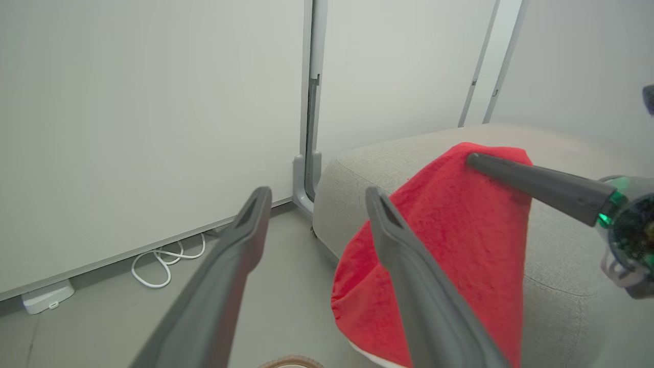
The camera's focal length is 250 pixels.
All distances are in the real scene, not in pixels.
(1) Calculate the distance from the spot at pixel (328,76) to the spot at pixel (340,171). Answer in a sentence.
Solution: As the crow flies, the spot at pixel (328,76) to the spot at pixel (340,171) is 38.8 centimeters.
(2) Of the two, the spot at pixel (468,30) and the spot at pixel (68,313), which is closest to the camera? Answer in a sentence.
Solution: In the comparison between the spot at pixel (468,30) and the spot at pixel (68,313), the closer to the camera is the spot at pixel (68,313).
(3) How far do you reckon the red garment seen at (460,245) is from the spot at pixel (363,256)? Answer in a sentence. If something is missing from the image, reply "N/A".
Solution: From the red garment seen at (460,245) to the spot at pixel (363,256) it is 9.7 centimeters.
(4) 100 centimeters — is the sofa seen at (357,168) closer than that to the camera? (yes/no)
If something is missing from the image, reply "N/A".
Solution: yes
